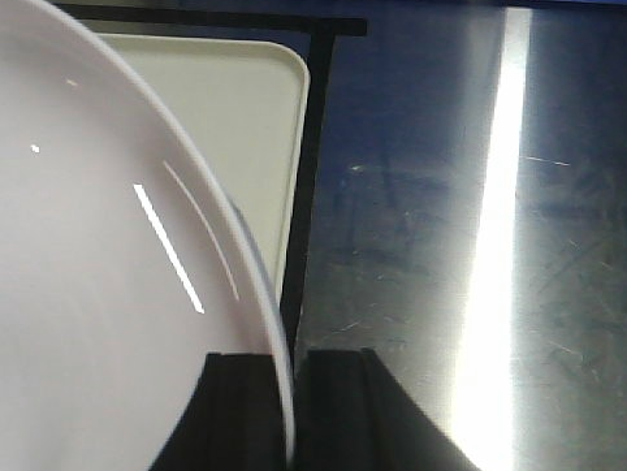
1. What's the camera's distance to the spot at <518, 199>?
364mm
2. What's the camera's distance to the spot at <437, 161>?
378mm
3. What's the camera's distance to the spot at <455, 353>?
319mm
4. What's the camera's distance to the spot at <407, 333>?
325mm
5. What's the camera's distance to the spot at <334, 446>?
96mm
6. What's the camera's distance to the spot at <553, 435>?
299mm
